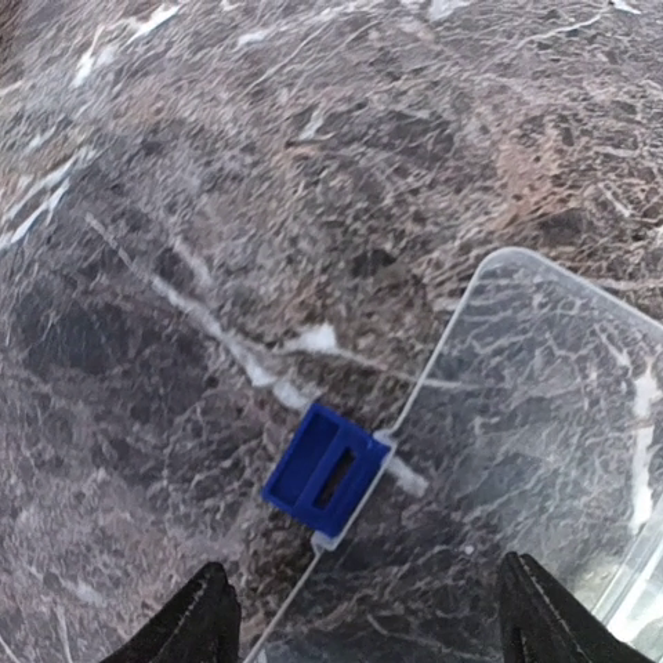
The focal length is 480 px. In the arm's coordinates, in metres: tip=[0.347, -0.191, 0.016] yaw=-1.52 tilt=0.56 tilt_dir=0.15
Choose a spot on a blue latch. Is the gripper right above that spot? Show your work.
Blue latch: at (325, 473)
Going straight down, the gripper lands at: (371, 573)
Gap right in the picture ~ -0.010 m
Gap up in the picture ~ 0.025 m
Picture right, in the arm's axes = (cos(yaw), sin(yaw)) = (cos(-1.52), sin(-1.52)) = (0.051, -0.999)
Picture up, in the arm's axes = (-sin(yaw), cos(yaw)) = (0.999, 0.051)
Move = gap right * picture right + gap up * picture up = -0.010 * (0.051, -0.999) + 0.025 * (0.999, 0.051) = (0.024, 0.011) m
Goal = tip + move = (0.347, -0.191) + (0.024, 0.011) = (0.371, -0.180) m
Length of the move = sqrt(0.024**2 + 0.011**2) = 0.026 m
Lined up (within 0.02 m)? 0.026 >= 0.02, so no
